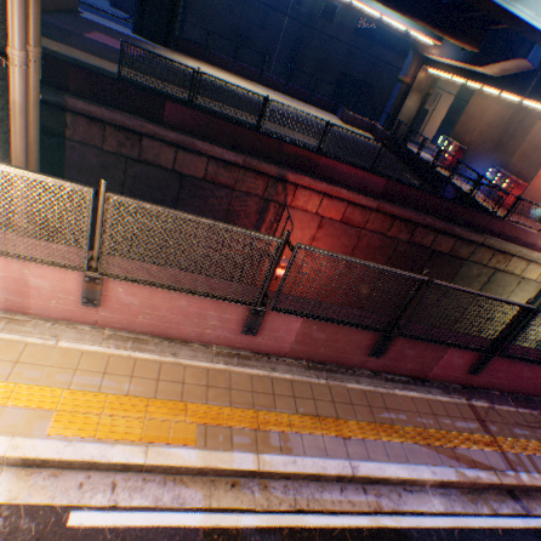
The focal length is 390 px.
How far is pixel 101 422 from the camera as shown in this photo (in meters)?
4.69

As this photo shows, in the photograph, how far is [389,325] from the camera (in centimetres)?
628

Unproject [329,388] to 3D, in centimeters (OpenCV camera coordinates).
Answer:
(102, 203, 640)

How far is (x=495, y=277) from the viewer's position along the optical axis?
65.1 feet

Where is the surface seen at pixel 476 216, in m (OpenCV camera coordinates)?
(9.81, -2.50, 17.97)

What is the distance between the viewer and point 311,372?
21.5ft

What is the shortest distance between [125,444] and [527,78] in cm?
2752

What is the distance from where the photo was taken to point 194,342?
6270 mm

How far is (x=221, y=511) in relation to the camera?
4406 millimetres

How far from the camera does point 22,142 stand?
252 inches

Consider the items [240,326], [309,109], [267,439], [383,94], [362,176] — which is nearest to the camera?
[267,439]

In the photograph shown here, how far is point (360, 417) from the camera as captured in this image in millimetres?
6053

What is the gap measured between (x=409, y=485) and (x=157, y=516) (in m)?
3.61

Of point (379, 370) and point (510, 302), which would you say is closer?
point (510, 302)

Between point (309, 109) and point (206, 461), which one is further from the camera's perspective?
point (309, 109)

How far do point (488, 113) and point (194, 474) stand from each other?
36.8 metres

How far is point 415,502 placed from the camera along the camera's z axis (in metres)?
5.23

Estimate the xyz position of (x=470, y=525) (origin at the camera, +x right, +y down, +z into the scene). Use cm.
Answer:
(294, 376, 519)

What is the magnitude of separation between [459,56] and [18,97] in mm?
29058

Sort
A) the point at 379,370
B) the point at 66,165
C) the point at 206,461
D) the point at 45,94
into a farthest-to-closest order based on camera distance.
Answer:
the point at 66,165
the point at 45,94
the point at 379,370
the point at 206,461

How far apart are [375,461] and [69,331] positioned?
4.80 meters

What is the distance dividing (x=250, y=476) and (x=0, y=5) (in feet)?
23.0
